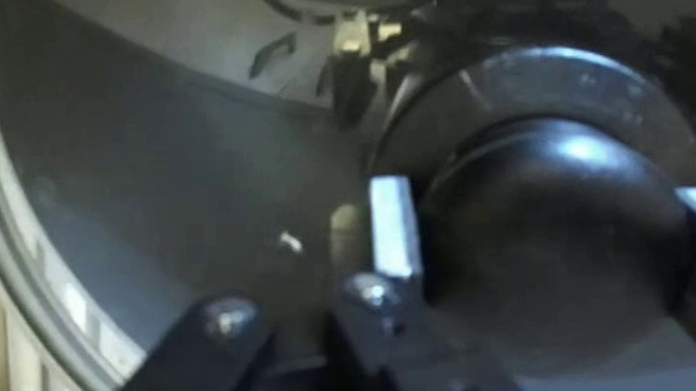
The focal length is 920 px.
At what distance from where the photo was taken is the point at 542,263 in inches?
6.09

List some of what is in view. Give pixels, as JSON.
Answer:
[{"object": "lid", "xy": [154, 120]}]

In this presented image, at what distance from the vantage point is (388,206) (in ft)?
0.51

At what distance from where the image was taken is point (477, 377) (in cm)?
10.1

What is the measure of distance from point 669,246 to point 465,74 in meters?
0.05

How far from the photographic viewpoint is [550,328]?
6.26 inches

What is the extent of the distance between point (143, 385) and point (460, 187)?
0.07 m

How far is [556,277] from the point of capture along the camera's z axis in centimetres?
15.5

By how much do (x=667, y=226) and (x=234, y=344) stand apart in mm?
80

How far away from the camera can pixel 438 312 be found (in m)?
0.16

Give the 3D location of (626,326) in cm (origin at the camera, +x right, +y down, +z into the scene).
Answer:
(4.8, 2.2, 15.9)

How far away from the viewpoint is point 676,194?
0.515 feet

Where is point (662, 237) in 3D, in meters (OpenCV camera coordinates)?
(0.053, 0.007, 0.154)

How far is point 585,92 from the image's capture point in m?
0.16

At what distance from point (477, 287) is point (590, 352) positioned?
0.078 feet
